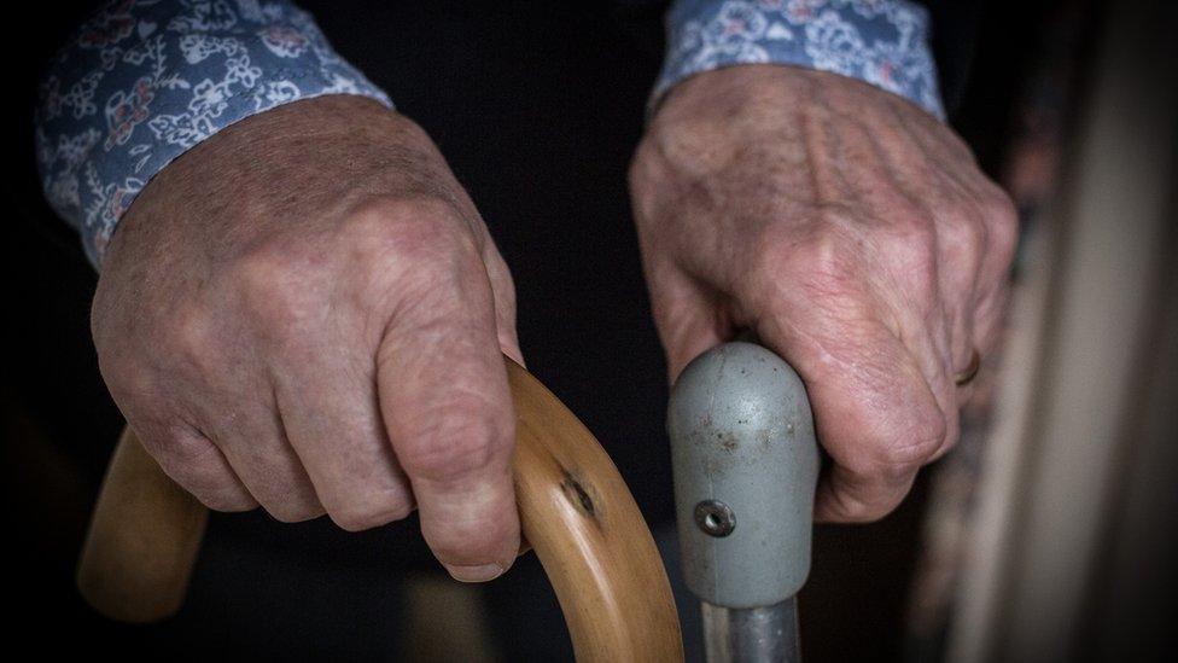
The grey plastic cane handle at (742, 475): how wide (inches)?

1.3

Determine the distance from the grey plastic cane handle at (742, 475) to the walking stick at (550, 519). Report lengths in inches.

2.1

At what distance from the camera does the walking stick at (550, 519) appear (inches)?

10.4

